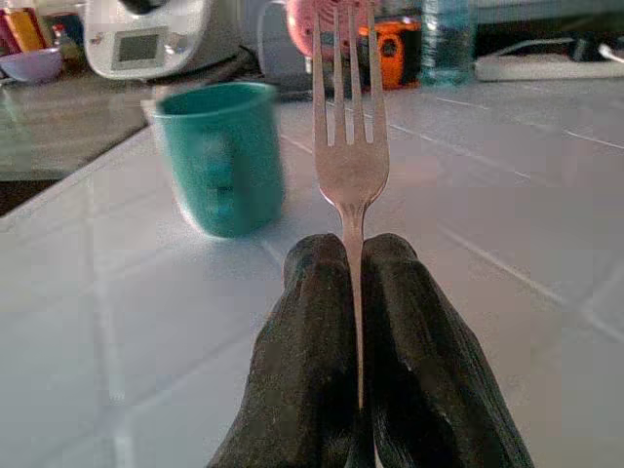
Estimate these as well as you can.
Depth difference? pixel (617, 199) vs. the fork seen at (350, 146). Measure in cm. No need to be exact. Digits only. 13
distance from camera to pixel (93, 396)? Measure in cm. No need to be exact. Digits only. 17
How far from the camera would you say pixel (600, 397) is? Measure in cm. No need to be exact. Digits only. 15
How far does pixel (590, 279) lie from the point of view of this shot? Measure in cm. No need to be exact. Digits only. 20
